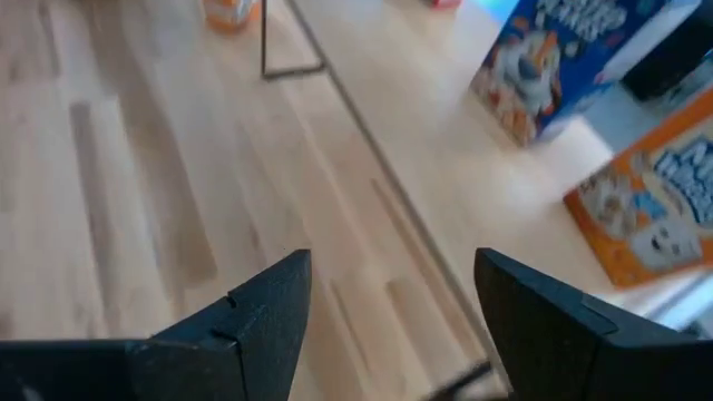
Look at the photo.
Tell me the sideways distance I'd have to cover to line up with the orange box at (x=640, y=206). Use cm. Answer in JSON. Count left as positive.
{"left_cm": -14.9}

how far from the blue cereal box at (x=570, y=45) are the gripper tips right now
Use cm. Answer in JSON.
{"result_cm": 19.4}

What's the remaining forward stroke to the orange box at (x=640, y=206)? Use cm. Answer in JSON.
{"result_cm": 9.8}

